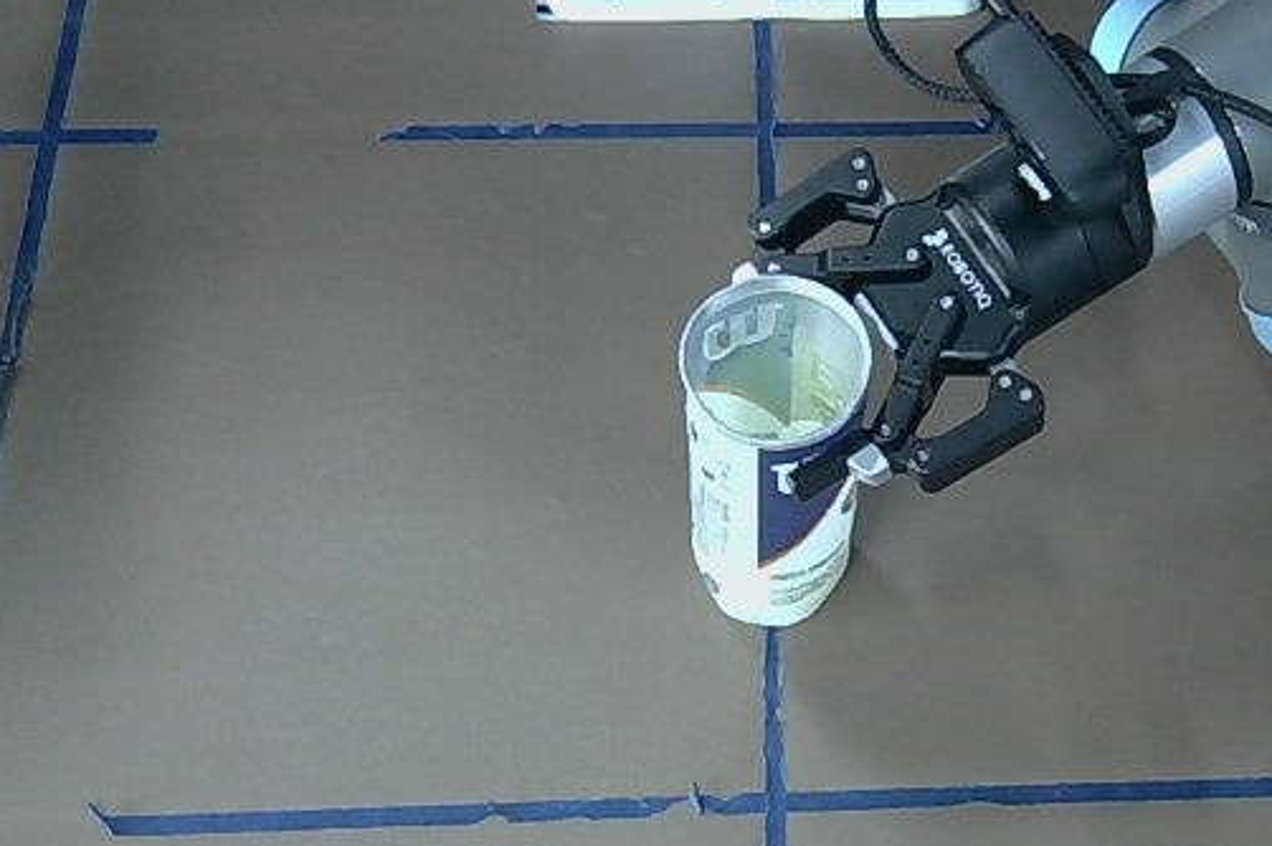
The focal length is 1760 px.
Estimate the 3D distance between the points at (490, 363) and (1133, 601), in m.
0.359
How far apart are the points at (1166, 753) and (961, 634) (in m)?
0.117
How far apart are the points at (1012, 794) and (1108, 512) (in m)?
0.163
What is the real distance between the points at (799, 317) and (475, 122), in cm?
35.9
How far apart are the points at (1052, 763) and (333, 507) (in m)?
0.383
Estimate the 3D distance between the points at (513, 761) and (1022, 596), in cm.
26.2
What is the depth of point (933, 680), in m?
0.863
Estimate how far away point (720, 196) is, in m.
0.973
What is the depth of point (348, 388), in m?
0.918
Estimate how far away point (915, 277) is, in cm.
71.4
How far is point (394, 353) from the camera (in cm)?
92.4
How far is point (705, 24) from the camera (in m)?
1.024
